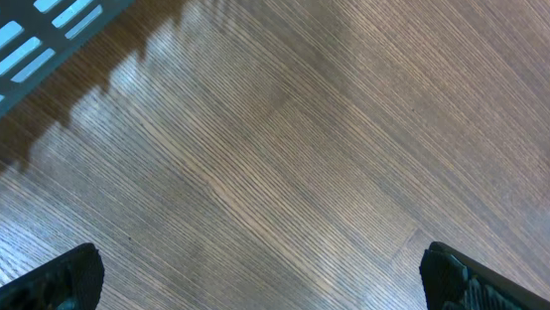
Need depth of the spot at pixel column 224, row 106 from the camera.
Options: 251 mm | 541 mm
251 mm
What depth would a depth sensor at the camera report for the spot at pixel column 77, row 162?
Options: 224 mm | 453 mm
224 mm
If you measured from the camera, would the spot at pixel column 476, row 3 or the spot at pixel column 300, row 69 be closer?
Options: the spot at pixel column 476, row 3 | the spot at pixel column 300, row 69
the spot at pixel column 300, row 69
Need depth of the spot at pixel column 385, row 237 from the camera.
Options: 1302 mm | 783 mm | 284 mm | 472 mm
284 mm
